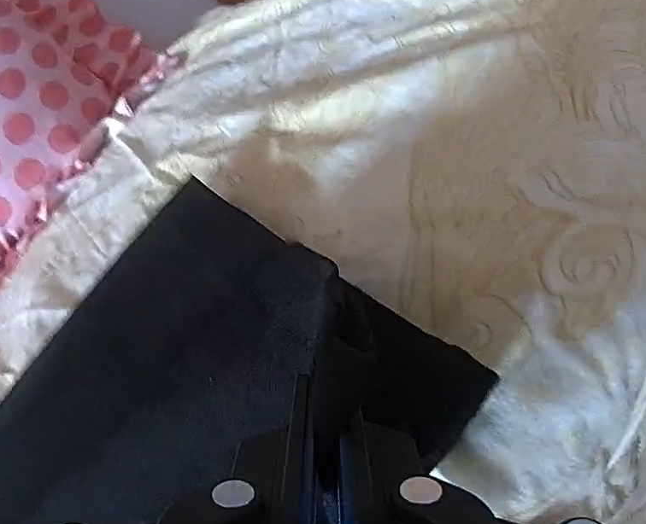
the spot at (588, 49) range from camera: 6.0 in
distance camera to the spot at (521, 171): 5.6 in
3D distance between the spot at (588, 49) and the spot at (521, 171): 2.2 in
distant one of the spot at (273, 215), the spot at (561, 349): the spot at (273, 215)
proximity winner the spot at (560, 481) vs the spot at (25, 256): the spot at (560, 481)
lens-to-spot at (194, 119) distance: 12.4 in
